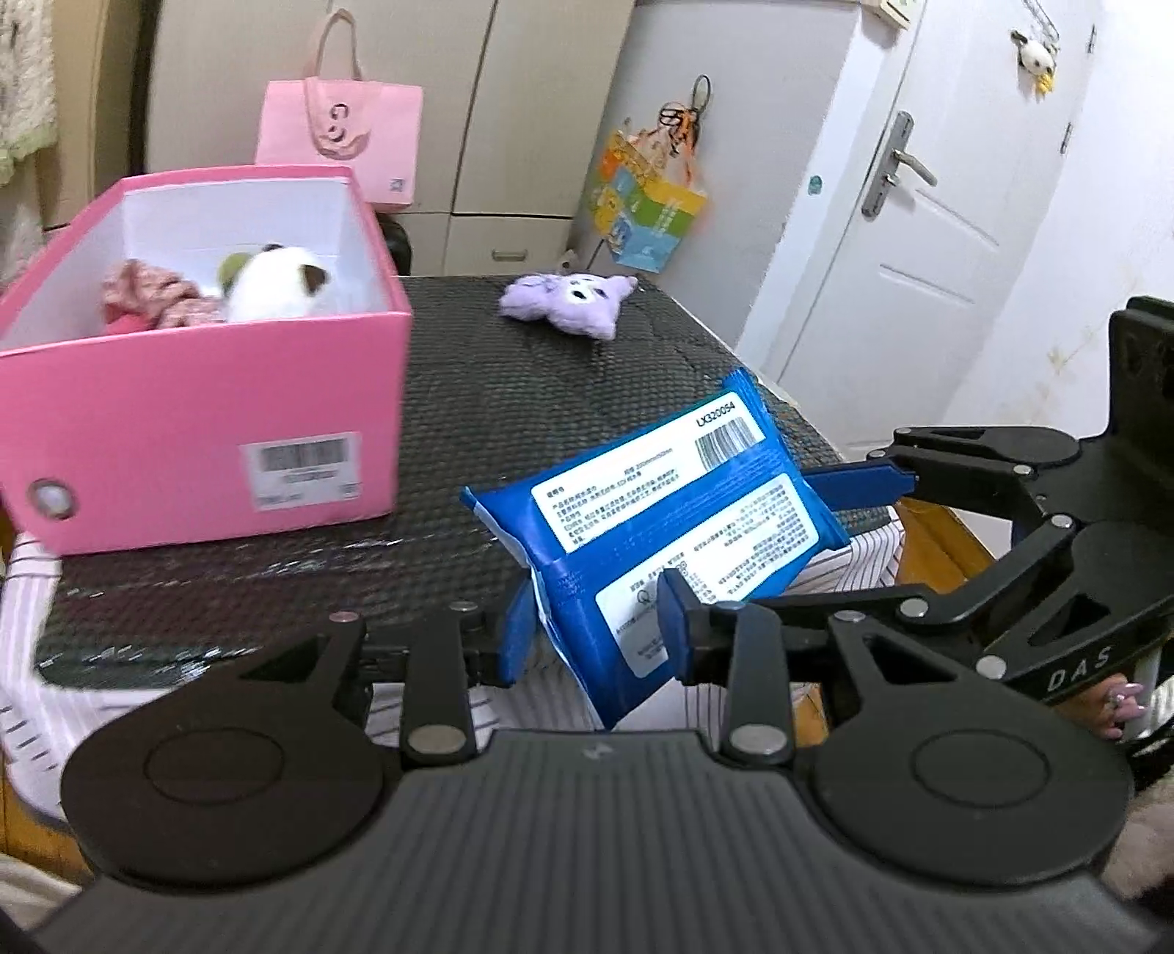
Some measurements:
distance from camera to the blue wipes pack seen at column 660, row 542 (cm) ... 17
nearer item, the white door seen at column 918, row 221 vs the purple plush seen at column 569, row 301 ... purple plush
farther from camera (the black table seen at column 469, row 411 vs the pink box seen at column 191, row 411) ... black table
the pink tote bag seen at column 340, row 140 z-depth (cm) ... 81
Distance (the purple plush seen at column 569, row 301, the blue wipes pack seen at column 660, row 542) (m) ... 0.30
